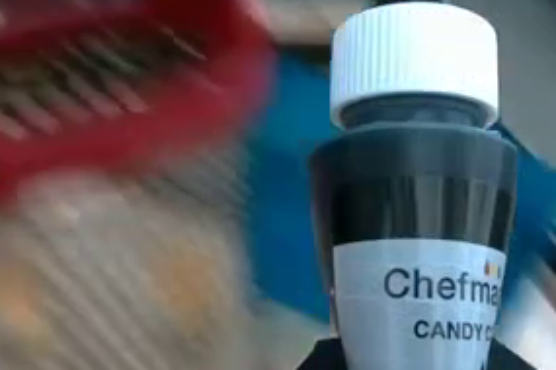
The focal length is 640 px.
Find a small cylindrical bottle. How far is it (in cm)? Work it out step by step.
Position in the image: (414, 174)
Edge pixels: (332, 306), (498, 306)
Span in pixels = 498 - 332 = 166 px
Actual span ≈ 2.4 cm
Depth = focal length * actual span / span in pixels = 640 * 2.4 / 166 = 9.3 cm
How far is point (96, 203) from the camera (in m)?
0.17
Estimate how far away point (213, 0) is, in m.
0.19
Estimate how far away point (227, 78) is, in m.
0.19
